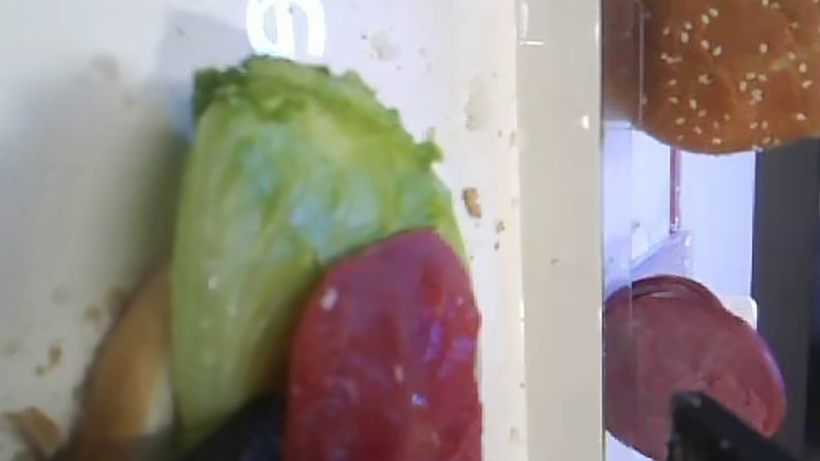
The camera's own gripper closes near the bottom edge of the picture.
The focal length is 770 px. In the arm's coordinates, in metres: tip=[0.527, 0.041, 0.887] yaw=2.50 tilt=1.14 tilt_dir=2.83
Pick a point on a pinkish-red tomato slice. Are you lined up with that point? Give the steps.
Pinkish-red tomato slice: pixel (387, 450)
Going straight down, the gripper lands at: (413, 438)
Error right in the image ≈ -0.006 m
Error up in the image ≈ -0.001 m
Image right, in the arm's axes = (cos(yaw), sin(yaw)) = (cos(2.50), sin(2.50)) = (-0.801, 0.598)
Image up, in the arm's axes = (-sin(yaw), cos(yaw)) = (-0.598, -0.801)
Move = error right × image right + error up × image up = -0.006 × (-0.801, 0.598) + (-0.001) × (-0.598, -0.801) = (0.005, -0.003) m
New position = tip + move = (0.527, 0.041) + (0.005, -0.003) = (0.532, 0.038) m
Distance to move = √(0.005² + (-0.003)²) = 0.006 m
Lined up (within 0.02 m)? 0.006 < 0.02, so yes
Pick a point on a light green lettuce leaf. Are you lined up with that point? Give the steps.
Light green lettuce leaf: pixel (286, 229)
Going straight down, the gripper lands at: (413, 438)
Error right in the image ≈ -0.017 m
Error up in the image ≈ 0.035 m
Image right, in the arm's axes = (cos(yaw), sin(yaw)) = (cos(2.50), sin(2.50)) = (-0.801, 0.598)
Image up, in the arm's axes = (-sin(yaw), cos(yaw)) = (-0.598, -0.801)
Move = error right × image right + error up × image up = -0.017 × (-0.801, 0.598) + 0.035 × (-0.598, -0.801) = (-0.007, -0.038) m
New position = tip + move = (0.527, 0.041) + (-0.007, -0.038) = (0.520, 0.003) m
Distance to move = √((-0.007)² + (-0.038)²) = 0.039 m
Lined up (within 0.02 m)? 0.039 ≥ 0.02, so no
